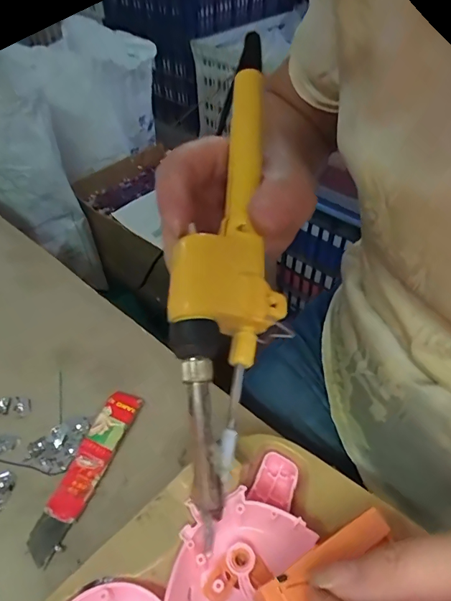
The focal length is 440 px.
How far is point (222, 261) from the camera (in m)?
0.168
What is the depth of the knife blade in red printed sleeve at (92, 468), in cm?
26.9
